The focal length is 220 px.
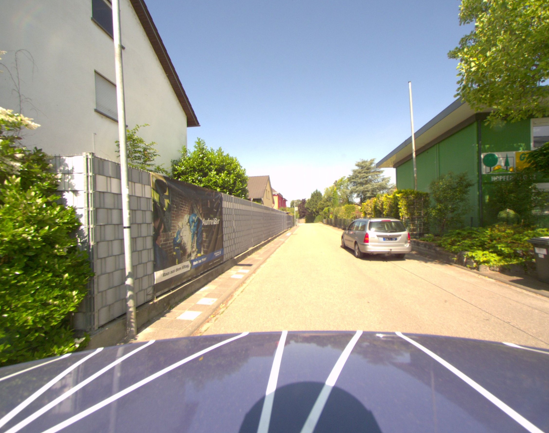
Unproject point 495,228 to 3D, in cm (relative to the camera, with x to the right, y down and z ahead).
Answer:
(937, 52, 889)

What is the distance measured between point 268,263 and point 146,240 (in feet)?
18.1

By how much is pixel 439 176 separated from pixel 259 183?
21008 millimetres

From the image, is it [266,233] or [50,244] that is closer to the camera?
[50,244]

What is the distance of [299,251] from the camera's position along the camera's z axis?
12169mm

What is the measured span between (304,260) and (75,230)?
26.2 ft

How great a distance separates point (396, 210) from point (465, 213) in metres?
2.94

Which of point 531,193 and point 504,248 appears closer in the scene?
point 504,248

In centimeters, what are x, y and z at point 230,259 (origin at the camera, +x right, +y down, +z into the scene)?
(-138, 137, 716)

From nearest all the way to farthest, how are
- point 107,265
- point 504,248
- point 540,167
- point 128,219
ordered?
point 107,265 → point 128,219 → point 504,248 → point 540,167

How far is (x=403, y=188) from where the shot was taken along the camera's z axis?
17097 mm

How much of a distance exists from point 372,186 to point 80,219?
59.8m

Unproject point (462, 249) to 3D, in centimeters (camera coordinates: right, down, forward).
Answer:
(640, 112, 715)

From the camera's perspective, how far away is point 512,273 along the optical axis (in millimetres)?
5269

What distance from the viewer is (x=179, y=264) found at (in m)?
4.40

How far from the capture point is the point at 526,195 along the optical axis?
7.95 meters

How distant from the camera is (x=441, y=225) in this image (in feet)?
29.8

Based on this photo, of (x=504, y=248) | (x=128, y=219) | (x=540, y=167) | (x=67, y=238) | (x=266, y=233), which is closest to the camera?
(x=67, y=238)

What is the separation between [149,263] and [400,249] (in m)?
6.24

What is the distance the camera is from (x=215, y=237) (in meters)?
6.09

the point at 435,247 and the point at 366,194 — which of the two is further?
the point at 366,194

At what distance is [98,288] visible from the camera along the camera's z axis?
2.76 meters

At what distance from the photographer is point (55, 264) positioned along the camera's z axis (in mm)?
2266
